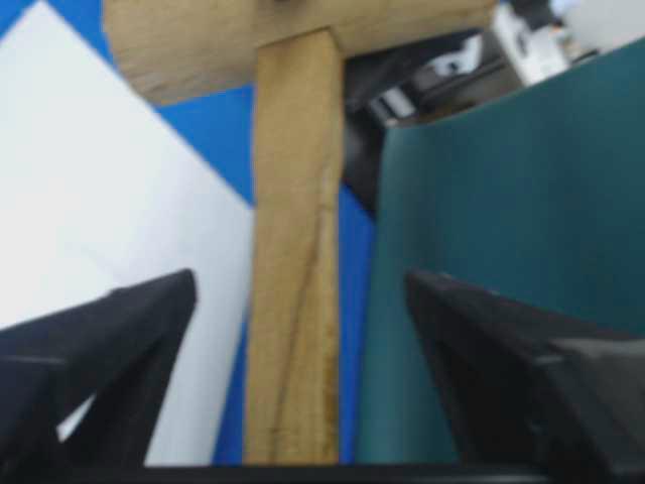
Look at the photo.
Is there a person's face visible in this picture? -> No
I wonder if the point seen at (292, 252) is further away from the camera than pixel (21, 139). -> No.
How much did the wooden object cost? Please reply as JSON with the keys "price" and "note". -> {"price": null, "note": "The photo can't show what it cost."}
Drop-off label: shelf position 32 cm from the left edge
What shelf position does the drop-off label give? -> 32 cm from the left edge
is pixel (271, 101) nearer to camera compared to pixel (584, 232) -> Yes.
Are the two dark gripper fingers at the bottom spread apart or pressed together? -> Spread apart
